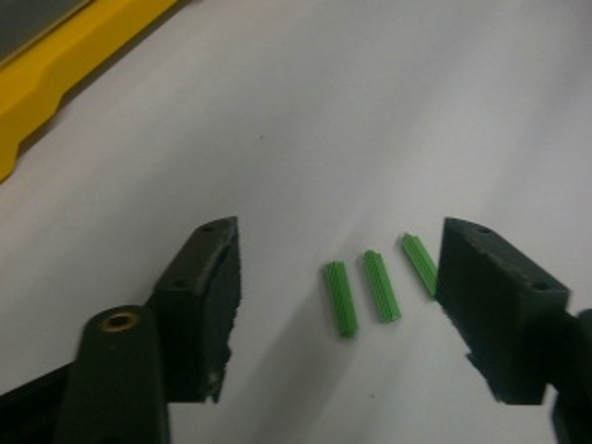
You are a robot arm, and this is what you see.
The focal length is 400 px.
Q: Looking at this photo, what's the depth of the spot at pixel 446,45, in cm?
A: 19.6 centimetres
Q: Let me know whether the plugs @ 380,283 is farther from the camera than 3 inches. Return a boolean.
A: true
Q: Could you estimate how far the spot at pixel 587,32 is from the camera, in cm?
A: 20.4 centimetres
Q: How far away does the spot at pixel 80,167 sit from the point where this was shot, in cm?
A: 15.8 centimetres
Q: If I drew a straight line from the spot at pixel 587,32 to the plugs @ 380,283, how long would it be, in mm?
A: 182 millimetres
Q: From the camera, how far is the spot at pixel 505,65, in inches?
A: 7.6 inches
